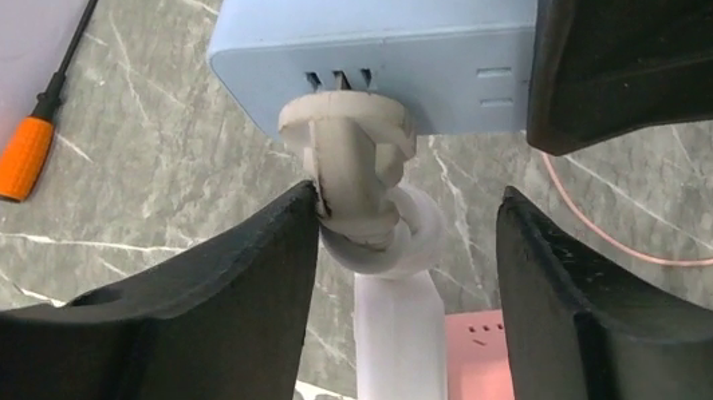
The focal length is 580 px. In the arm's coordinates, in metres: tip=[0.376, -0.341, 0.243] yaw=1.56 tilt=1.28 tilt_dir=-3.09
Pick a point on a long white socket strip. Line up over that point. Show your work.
Long white socket strip: at (412, 20)
Spot straight below the gripper: (409, 195)
Offset right in the image ≈ 0.011 m
Offset up in the image ≈ 0.026 m
Image right, in the arm's axes = (cos(yaw), sin(yaw)) = (cos(1.56), sin(1.56)) = (0.011, 1.000)
Image up, in the arm's axes = (-sin(yaw), cos(yaw)) = (-1.000, 0.011)
Move = offset right × image right + offset up × image up = 0.011 × (0.011, 1.000) + 0.026 × (-1.000, 0.011) = (-0.026, 0.011) m
Target = tip + move = (0.376, -0.341) + (-0.026, 0.011) = (0.350, -0.330) m
Length of the move = √((-0.026)² + 0.011²) = 0.028 m
Already lined up (within 0.02 m)? 0.028 ≥ 0.02, so no
